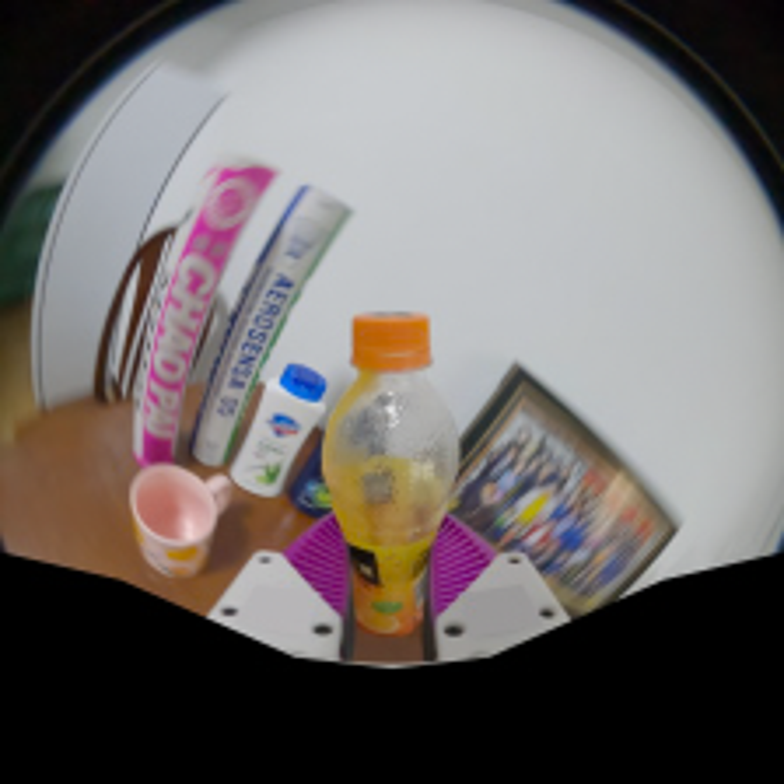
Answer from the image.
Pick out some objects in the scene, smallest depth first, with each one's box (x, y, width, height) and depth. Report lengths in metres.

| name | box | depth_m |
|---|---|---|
| pink cylindrical tube | [133, 164, 143, 302] | 0.209 |
| pink mug | [130, 466, 101, 112] | 0.260 |
| white bottle with blue cap | [231, 364, 95, 133] | 0.347 |
| dark blue container | [290, 438, 42, 80] | 0.412 |
| framed group photo | [452, 364, 224, 252] | 0.488 |

